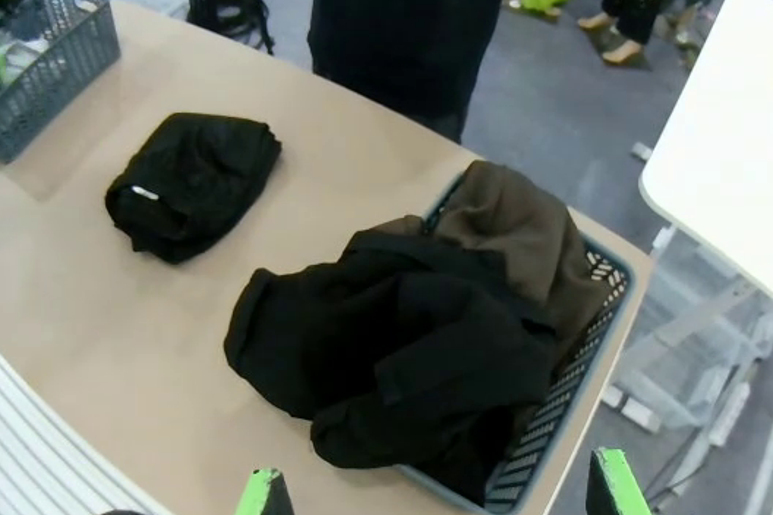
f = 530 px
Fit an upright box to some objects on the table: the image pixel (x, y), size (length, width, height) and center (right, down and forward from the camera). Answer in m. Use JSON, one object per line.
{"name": "folded black garment", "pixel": [195, 176], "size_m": [0.208, 0.172, 0.065], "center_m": [-0.250, -0.100, 0.654]}

